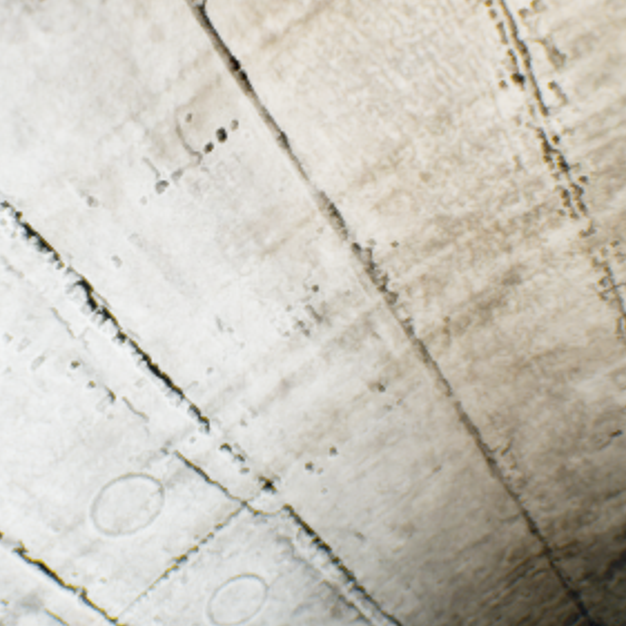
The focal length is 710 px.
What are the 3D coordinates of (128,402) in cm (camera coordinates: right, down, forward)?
(-27, 13, 103)

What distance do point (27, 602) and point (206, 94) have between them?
812mm

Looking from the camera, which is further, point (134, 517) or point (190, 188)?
point (134, 517)

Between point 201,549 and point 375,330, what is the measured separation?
1.52 feet

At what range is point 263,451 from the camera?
1.19 metres

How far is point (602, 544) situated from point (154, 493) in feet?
3.49

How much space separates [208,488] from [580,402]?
28.2 inches

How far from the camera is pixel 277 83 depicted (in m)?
0.90

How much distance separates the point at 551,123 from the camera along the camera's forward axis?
1.05 m

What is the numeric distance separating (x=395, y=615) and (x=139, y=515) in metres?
0.66

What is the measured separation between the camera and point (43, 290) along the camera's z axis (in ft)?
2.92

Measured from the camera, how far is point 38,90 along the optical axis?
30.6 inches

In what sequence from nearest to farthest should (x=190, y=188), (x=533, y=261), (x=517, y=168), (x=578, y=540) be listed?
(x=190, y=188) → (x=517, y=168) → (x=533, y=261) → (x=578, y=540)

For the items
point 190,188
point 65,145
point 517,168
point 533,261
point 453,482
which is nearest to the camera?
point 65,145

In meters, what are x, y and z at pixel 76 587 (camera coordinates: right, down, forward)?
(-0.38, 0.42, 1.12)

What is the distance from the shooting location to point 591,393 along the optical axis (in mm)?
1434

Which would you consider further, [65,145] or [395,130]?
[395,130]

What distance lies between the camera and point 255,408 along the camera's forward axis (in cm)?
115

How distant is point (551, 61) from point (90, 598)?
1.05m

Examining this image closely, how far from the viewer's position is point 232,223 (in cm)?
98

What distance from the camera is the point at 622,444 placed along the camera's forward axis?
1.54 metres

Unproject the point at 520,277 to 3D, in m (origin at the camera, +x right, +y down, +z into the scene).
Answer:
(0.32, -0.07, 1.23)

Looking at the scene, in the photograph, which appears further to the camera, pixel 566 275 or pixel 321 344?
pixel 566 275
